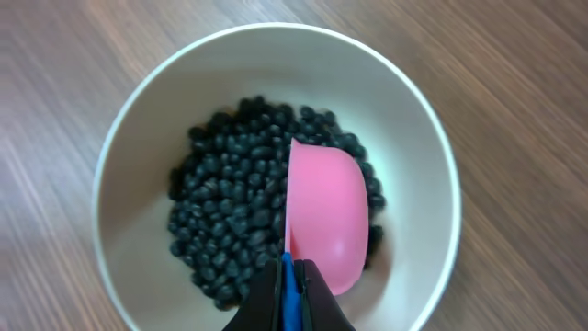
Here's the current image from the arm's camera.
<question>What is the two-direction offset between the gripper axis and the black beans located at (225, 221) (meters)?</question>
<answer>left 0.040 meters, down 0.034 meters</answer>
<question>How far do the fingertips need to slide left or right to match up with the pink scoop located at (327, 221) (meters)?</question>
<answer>right 0.015 meters</answer>
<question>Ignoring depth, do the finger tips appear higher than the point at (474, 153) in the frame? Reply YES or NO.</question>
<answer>NO</answer>
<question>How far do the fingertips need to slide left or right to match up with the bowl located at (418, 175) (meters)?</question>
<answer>right 0.062 meters</answer>
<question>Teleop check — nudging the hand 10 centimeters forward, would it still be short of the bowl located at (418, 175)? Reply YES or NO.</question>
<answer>NO</answer>
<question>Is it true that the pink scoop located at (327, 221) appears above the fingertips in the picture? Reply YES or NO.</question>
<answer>YES</answer>
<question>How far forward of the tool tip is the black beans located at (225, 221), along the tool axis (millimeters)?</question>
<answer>77 millimeters</answer>
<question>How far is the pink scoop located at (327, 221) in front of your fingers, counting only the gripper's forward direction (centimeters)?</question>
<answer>3.0 centimeters</answer>
